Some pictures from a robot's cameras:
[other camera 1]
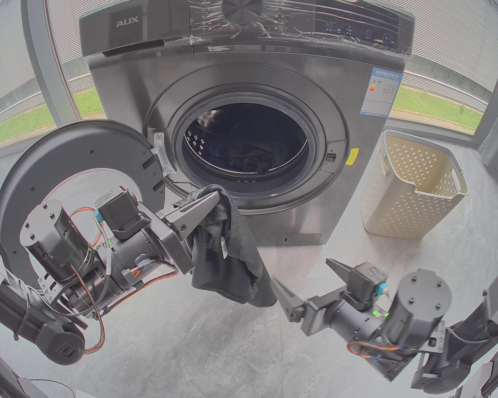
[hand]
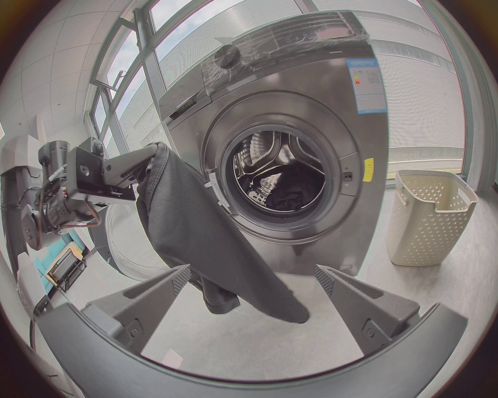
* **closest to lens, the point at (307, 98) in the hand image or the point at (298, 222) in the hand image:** the point at (307, 98) in the hand image
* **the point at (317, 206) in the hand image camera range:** 33.9 cm
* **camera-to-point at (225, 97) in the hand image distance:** 26.6 cm
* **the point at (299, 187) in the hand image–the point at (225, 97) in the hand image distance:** 34.9 cm
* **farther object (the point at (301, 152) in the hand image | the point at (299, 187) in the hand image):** the point at (301, 152) in the hand image
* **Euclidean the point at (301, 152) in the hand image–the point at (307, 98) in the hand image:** 33.4 cm
